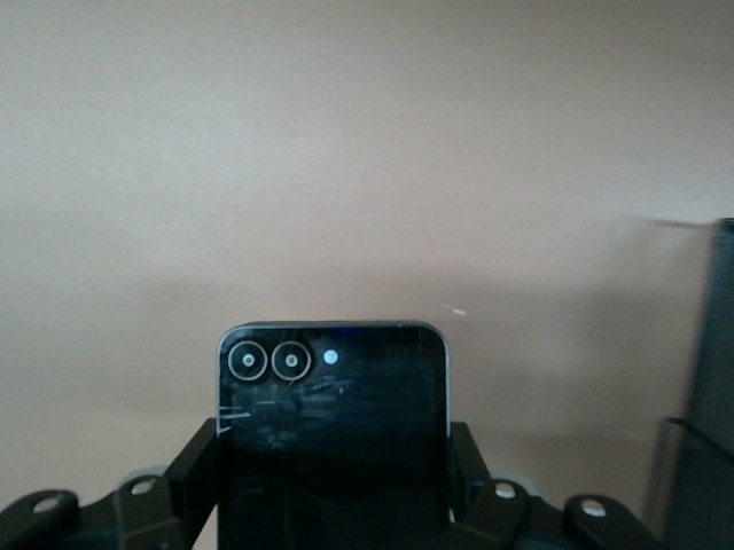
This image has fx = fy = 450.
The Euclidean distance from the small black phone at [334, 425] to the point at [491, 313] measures seven inches.
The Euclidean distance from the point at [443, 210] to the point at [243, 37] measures six inches.
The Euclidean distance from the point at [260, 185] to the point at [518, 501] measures nine inches.
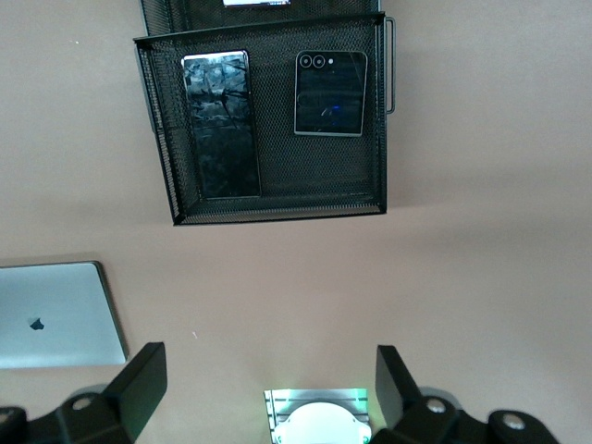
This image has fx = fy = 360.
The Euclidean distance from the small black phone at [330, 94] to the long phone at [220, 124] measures five inches.
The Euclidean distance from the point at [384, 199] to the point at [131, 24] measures seventeen inches.
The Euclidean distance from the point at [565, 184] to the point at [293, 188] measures sixteen inches.
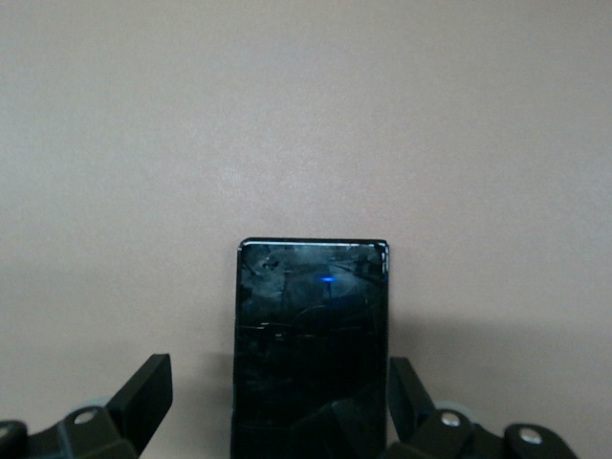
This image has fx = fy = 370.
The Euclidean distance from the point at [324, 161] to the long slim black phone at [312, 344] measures four inches.
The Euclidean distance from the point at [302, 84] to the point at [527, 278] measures six inches.
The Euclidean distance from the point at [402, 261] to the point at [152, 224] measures five inches.
